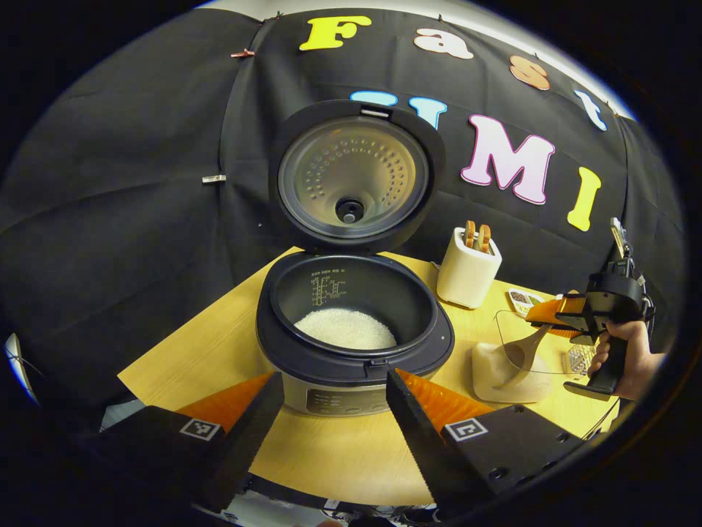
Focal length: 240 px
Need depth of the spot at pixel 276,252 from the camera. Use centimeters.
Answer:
The distance between the lens and the spot at pixel 276,252 is 91.9 cm.
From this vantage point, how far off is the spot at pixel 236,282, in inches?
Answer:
The camera sees the spot at pixel 236,282 at a depth of 38.9 in.
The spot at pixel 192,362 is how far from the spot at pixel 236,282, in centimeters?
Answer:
The actual distance between the spot at pixel 236,282 and the spot at pixel 192,362 is close to 77.5 cm.
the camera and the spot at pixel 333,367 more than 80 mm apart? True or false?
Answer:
True.
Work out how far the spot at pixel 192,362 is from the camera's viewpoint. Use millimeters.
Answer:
The spot at pixel 192,362 is at a depth of 271 mm.
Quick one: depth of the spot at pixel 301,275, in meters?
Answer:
The estimated depth of the spot at pixel 301,275 from the camera is 0.332 m.
